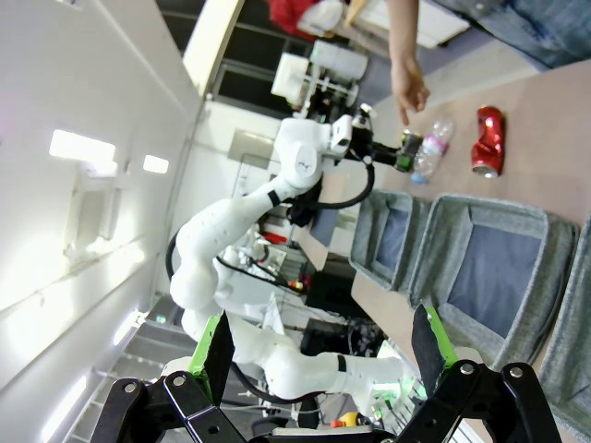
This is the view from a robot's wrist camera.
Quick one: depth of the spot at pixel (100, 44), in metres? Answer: The camera is 1.978 metres from the spot at pixel (100, 44).
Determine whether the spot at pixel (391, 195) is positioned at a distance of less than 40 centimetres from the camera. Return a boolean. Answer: False
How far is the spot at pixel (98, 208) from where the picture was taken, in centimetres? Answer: About 262.5 centimetres.
